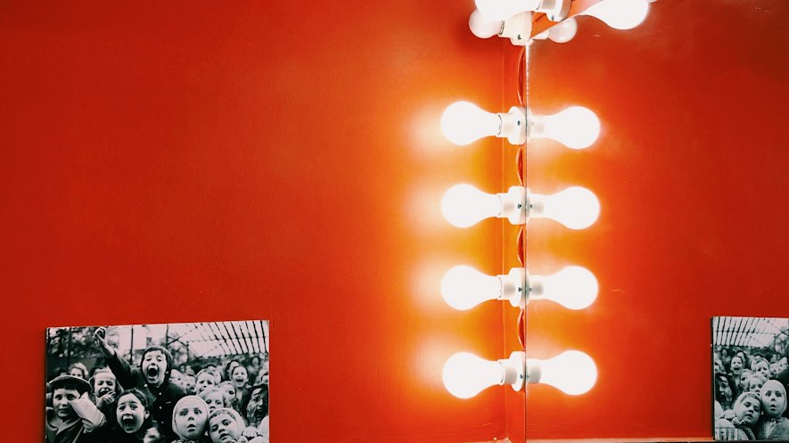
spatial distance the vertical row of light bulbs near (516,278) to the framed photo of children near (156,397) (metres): 0.45
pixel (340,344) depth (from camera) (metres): 1.50
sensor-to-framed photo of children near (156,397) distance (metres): 1.40
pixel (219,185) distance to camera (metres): 1.46
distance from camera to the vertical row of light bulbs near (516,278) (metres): 1.51
